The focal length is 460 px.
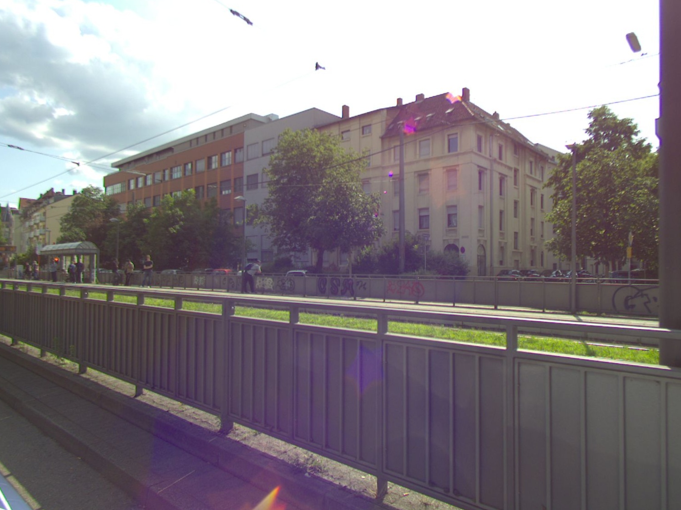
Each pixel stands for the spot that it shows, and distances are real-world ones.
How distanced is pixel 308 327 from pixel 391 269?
69.8 ft

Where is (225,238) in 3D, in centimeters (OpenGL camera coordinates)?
(-1361, 194, -5436)

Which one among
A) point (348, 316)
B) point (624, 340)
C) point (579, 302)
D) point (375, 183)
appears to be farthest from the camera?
point (375, 183)

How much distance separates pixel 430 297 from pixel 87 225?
65918 millimetres

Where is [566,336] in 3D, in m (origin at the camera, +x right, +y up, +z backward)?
(4.99, -1.77, -9.93)

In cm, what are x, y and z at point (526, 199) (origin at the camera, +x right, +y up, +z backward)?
(2128, 622, -5155)

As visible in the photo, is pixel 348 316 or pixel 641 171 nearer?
pixel 348 316

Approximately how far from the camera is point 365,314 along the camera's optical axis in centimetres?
1400

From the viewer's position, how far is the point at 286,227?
35512 mm

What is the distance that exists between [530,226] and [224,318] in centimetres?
4664

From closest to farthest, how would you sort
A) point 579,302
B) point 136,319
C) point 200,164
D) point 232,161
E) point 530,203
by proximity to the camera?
point 579,302 → point 136,319 → point 530,203 → point 232,161 → point 200,164

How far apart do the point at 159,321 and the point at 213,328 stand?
241 cm

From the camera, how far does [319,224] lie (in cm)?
3010

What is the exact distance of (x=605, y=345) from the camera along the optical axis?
909 cm

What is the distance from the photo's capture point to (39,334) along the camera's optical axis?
633cm

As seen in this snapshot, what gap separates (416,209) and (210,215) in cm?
2367

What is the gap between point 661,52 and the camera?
1.67m

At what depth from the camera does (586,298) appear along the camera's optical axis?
12.0m

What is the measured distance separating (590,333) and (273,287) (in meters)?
14.0

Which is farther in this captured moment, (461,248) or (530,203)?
(530,203)

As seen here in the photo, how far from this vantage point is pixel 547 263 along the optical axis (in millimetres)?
57503

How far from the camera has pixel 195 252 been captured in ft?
174

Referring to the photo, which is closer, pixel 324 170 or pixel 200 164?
pixel 324 170
